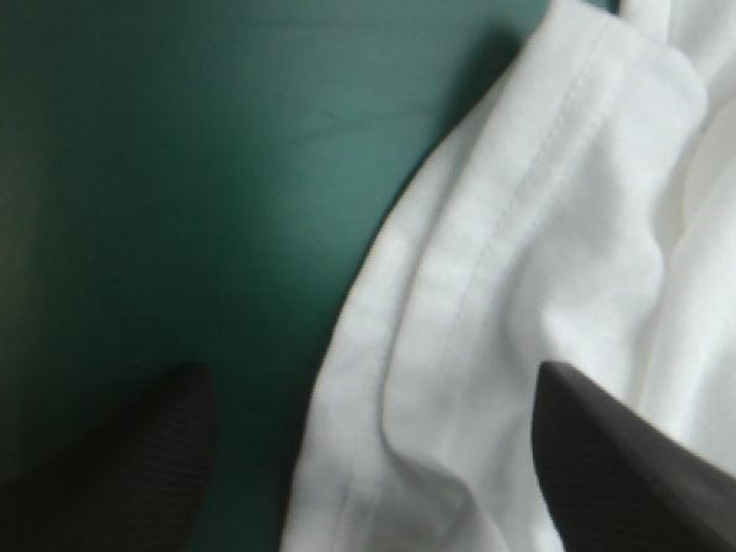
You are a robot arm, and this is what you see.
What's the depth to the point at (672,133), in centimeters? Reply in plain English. Along the camera's viewing axis, the point at (672,133) is 12.0cm out.
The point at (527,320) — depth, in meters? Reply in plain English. Along the camera's viewing axis, the point at (527,320) is 0.129m out.
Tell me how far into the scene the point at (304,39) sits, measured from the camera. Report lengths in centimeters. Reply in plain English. From where the picture was taken, the point at (304,39) is about 11.5cm away.
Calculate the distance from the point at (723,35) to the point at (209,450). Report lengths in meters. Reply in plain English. The estimated distance from the point at (209,450) to the point at (723,35) is 0.135m.
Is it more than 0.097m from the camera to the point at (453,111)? yes
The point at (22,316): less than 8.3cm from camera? no
